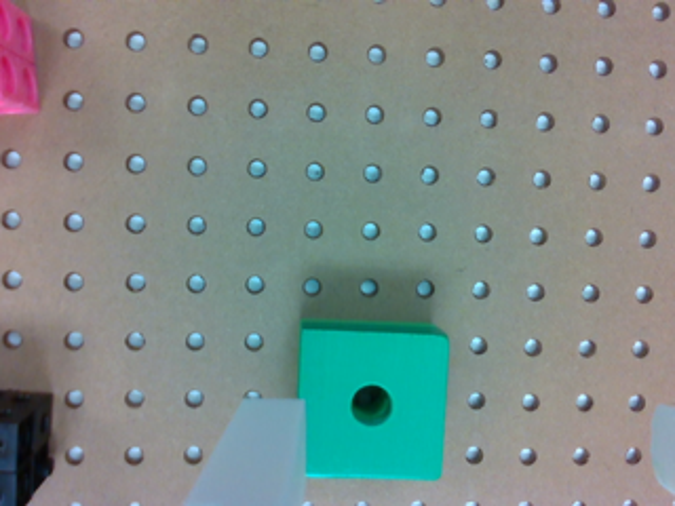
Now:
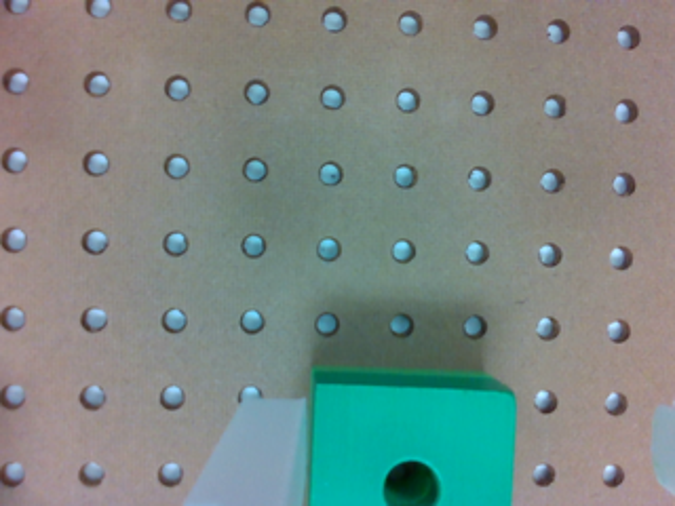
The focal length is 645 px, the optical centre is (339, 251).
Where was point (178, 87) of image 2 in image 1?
[197, 105]
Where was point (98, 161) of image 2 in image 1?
[137, 162]
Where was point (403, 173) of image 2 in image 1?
[371, 171]
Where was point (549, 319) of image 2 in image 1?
[482, 283]
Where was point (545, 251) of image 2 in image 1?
[480, 231]
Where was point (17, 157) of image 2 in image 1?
[75, 158]
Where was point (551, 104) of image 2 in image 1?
[486, 116]
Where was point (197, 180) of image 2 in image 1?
[212, 176]
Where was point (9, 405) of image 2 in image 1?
[71, 347]
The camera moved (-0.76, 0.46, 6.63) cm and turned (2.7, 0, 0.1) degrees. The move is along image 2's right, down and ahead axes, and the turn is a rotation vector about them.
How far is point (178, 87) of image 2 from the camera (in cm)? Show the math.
Same point in image 1: (197, 105)
Lens distortion: small
With the camera's turn undone = (197, 105) rotated by (-2.7, 0, -0.1) degrees = (198, 137)
Disparity in y = 137 - 87 = 50 px
Pixels from centre = 137 - 251 = -114 px
Depth = (focal length × move down - pixels from centre × move ahead) / disparity = (645 × 0.46 - (-114) × 6.63) / 50 = (296.7 - (-755.82)) / 50 = 1052.52 / 50 = 21.1 cm
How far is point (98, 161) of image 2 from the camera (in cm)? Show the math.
Same point in image 1: (137, 162)
Lens distortion: small
With the camera's turn undone = (137, 162) rotated by (-2.7, 0, -0.1) degrees = (138, 193)
Disparity in x = 138 - 98 = 40 px
Pixels from centre = 138 - 339 = -201 px
Depth = (focal length × move right - pixels from centre × move ahead) / disparity = (645 × (-0.76) - (-201) × 6.63) / 40 = (-490.2 - (-1332.63)) / 40 = 842.43 / 40 = 21.1 cm
